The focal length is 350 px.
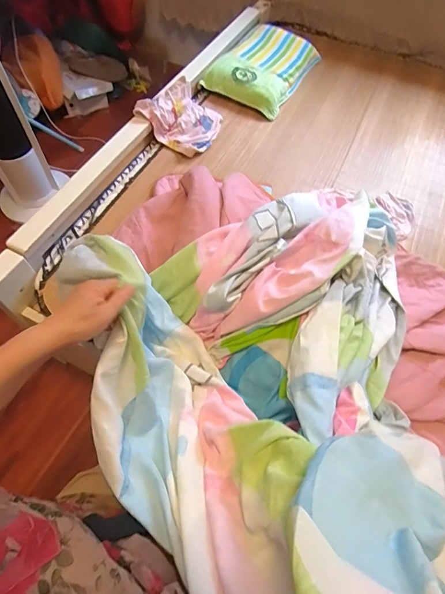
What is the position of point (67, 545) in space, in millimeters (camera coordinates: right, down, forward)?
(-118, 189, 267)

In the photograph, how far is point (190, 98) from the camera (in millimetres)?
1057

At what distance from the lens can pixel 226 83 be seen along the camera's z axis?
112.8cm

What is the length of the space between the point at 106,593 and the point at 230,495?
0.270 meters

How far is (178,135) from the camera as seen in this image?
3.376 ft

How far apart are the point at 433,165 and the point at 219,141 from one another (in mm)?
665

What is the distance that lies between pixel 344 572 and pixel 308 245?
0.543m

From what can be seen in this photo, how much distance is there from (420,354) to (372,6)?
136.1cm

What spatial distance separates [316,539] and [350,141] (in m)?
1.129

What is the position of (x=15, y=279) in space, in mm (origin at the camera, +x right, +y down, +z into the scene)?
(-441, -38, 749)

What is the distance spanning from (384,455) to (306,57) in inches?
53.00

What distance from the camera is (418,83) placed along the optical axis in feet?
4.324

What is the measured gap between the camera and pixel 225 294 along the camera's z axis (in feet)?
2.066

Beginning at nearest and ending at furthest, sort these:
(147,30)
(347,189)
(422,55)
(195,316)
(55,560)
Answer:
(55,560) → (195,316) → (347,189) → (422,55) → (147,30)

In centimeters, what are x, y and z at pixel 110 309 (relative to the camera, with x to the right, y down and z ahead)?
(-14.6, 1.6, 45.7)

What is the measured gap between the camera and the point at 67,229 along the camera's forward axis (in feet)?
2.748

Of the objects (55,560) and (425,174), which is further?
(425,174)

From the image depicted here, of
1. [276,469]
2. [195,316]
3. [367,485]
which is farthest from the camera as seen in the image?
[195,316]

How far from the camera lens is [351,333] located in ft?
2.085

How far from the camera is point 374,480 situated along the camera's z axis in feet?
1.253

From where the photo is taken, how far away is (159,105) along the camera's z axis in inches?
38.83

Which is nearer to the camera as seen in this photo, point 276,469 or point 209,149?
point 276,469

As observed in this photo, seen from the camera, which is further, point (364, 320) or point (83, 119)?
point (83, 119)
